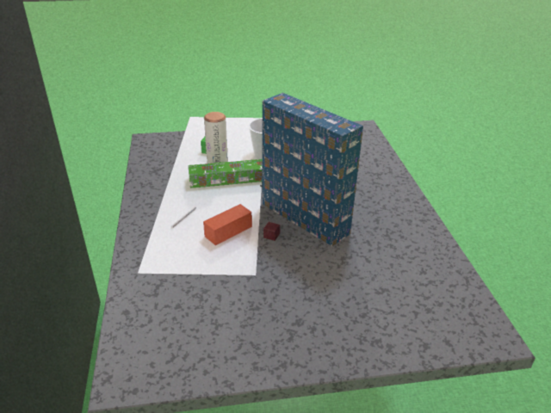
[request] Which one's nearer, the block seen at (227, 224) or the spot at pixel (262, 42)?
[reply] The block seen at (227, 224) is closer.
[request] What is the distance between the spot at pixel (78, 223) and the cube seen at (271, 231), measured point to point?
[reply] roughly 79.8 cm
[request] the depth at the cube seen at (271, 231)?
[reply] Somewhere near 106.3 cm.
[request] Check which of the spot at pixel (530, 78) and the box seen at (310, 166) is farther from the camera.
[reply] The spot at pixel (530, 78) is the farther one.
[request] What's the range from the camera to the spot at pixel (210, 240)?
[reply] That's 107.0 cm.
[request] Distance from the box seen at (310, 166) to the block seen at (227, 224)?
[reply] Somewhere around 20.5 cm.
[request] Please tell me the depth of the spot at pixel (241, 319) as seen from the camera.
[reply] Around 90.1 cm.
